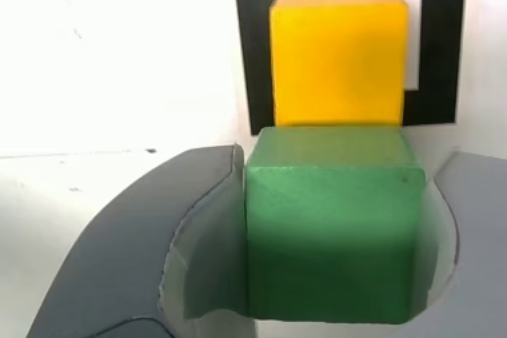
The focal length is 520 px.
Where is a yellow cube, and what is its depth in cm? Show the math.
Location: (336, 32)
Edges: (272, 53), (404, 53)
Apparent size = 404 − 272 = 132 px
Physical size ≈ 3.8 cm
Distance = focal length × physical size ÷ apparent size = 520 × 3.8 ÷ 132 = 15.0 cm
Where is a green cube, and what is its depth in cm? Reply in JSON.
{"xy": [334, 193], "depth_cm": 10.6}
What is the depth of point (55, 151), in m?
0.276
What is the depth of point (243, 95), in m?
0.251
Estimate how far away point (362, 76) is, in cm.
15.2
